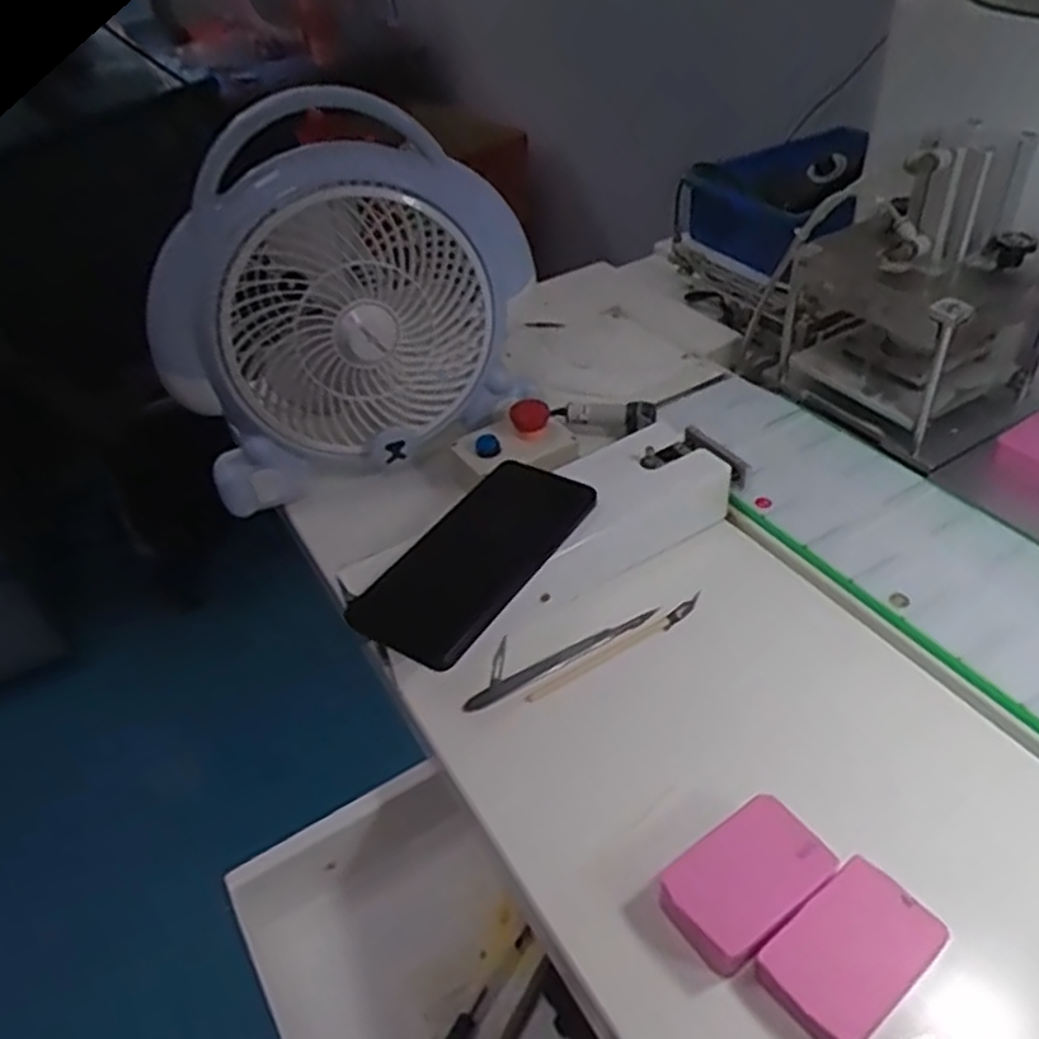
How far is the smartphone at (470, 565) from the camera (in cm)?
49.8
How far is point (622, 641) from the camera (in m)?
0.49
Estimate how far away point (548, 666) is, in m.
0.50
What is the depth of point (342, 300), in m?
0.53
